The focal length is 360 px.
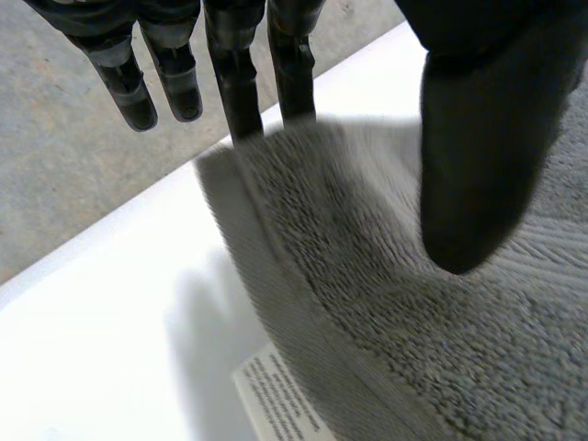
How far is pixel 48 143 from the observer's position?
47.6 cm

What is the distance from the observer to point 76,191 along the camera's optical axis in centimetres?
50.4

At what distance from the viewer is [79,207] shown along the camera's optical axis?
510 mm

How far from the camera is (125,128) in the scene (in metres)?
0.52

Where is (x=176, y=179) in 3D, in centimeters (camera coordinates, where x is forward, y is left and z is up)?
(51.2, 16.8, 6.2)

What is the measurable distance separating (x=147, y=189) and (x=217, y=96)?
182mm

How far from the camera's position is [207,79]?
1.836 ft

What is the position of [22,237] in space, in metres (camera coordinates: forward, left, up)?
(0.484, 0.369, -0.019)

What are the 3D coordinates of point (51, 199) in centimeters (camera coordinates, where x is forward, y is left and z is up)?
(49.2, 33.4, 3.3)

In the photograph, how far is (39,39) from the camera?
0.45m

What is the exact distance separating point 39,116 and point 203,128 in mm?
216

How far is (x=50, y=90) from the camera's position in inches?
18.28

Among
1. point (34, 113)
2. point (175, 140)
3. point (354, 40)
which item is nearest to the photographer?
point (34, 113)

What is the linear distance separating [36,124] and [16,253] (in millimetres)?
175

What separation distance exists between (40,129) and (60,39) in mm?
117

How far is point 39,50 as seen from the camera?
45.0 cm

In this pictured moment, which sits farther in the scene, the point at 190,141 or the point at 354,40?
the point at 354,40

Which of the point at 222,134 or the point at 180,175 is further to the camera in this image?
the point at 222,134

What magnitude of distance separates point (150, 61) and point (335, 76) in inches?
11.25

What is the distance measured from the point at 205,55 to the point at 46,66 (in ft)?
0.69

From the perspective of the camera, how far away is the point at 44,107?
0.47 m

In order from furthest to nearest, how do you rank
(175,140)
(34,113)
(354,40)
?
1. (354,40)
2. (175,140)
3. (34,113)

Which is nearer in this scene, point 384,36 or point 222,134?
point 222,134
